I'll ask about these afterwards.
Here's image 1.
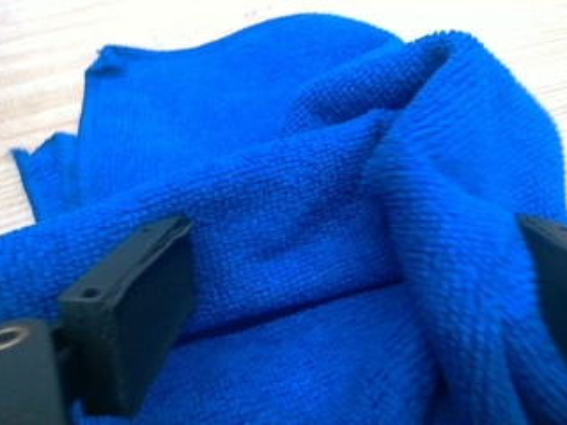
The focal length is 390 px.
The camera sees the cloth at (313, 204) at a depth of 9.9 cm.
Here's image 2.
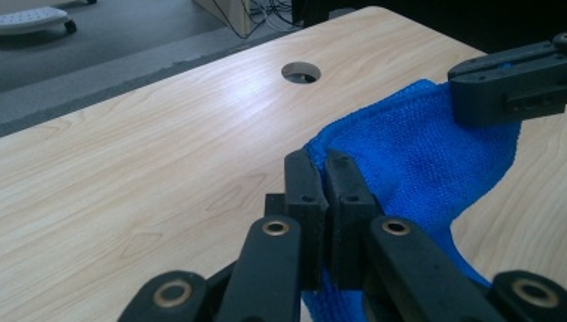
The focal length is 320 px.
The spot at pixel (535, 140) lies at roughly 33.8 cm from the camera.
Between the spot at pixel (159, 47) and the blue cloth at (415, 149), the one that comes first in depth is the blue cloth at (415, 149).
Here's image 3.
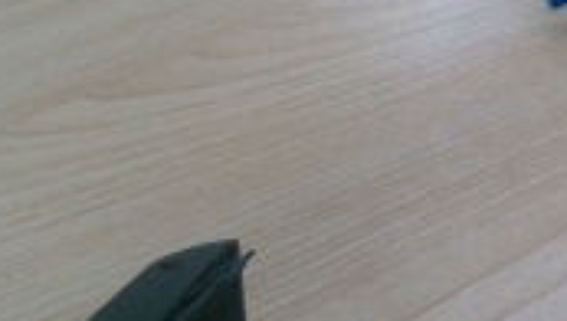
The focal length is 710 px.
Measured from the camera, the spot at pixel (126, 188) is 18.3 cm away.
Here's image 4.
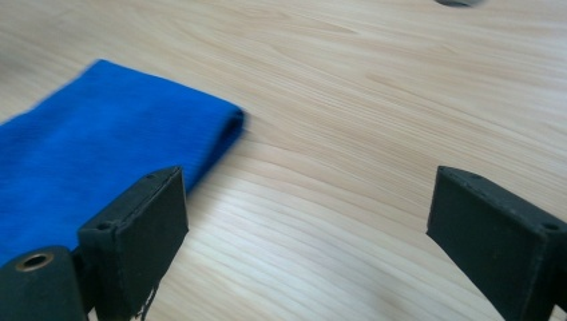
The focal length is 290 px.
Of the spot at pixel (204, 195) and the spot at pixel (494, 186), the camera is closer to the spot at pixel (494, 186).
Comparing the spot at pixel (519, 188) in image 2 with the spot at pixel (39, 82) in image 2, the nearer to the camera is the spot at pixel (519, 188) in image 2.
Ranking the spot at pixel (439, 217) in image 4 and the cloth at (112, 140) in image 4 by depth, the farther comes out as the cloth at (112, 140) in image 4.
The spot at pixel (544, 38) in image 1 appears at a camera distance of 16.1 cm.
